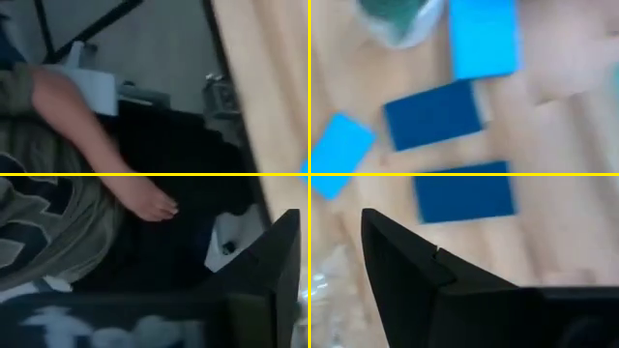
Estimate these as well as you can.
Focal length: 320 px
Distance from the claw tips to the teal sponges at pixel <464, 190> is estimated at 320 mm.
